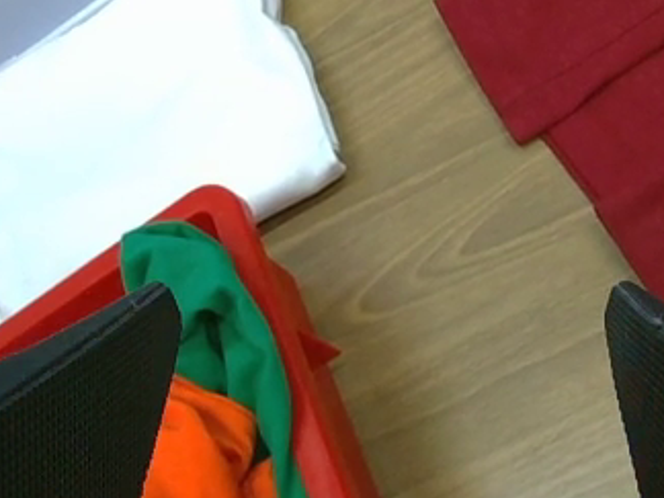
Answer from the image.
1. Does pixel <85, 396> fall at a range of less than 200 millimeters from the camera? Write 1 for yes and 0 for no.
1
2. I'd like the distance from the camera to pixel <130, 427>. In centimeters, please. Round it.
13 centimeters
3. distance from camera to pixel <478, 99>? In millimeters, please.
407 millimeters
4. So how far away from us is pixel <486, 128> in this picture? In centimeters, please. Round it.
40 centimeters
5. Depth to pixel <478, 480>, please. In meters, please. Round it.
0.34 meters
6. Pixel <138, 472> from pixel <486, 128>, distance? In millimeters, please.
300 millimeters
